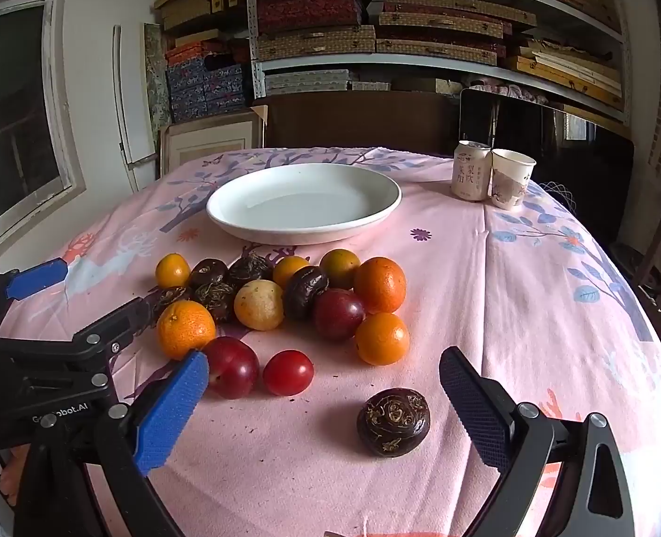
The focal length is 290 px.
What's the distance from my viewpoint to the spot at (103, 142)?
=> 0.992 metres
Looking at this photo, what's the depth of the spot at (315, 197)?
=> 0.422 metres
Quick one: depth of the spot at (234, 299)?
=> 0.230 metres
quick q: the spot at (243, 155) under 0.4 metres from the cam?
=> no
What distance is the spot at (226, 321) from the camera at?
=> 0.226 metres
